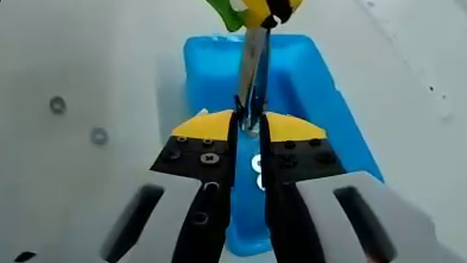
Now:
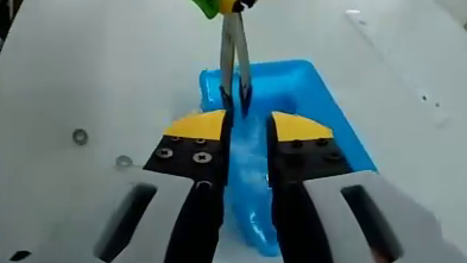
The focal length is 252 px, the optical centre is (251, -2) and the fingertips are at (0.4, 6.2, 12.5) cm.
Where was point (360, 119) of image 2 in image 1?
[362, 106]
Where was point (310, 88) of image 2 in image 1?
[309, 68]
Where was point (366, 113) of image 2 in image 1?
[369, 100]
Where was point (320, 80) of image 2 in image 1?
[321, 59]
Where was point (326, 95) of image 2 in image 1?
[327, 77]
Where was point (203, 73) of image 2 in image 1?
[190, 41]
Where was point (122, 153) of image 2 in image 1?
[99, 126]
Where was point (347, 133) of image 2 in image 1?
[347, 123]
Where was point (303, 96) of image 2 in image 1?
[301, 76]
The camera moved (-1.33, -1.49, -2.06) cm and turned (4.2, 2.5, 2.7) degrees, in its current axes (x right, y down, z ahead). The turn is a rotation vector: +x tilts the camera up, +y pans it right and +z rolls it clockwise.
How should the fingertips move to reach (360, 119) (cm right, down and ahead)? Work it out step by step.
Match in image 1: (362, 106)
Lens distortion: too large to triangulate
Depth by eye ~ 27.0 cm
Right of the camera ~ 13.8 cm
Down from the camera ~ 15.3 cm
Offset = (right, down, depth) - fingertips = (13.8, 15.3, 27.0) - (0.4, 6.2, 12.5) = (13.4, 9.1, 14.5) cm
Would the fingertips close on that exact spot? no
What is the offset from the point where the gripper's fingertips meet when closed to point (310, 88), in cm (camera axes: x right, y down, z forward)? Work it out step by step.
Match in image 1: (309, 68)
Lens distortion: small
With the camera's turn undone = (309, 68) rotated by (-4.2, -2.5, -2.7) degrees = (302, 85)
Shift in x = 302 - 310 = -8 px, too small to triangulate
Depth by eye ~ 24.9 cm
Right of the camera ~ 6.3 cm
Down from the camera ~ 9.5 cm
Offset = (right, down, depth) - fingertips = (6.3, 9.5, 24.9) - (0.4, 6.2, 12.5) = (5.9, 3.3, 12.4) cm
Would the fingertips close on that exact spot? no
